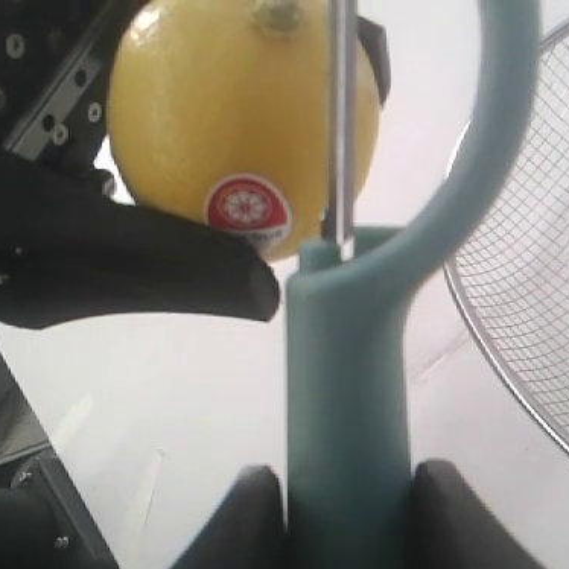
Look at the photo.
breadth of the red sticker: 1.8 cm
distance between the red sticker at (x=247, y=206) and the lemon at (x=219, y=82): 2.5 cm
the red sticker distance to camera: 15.6 cm
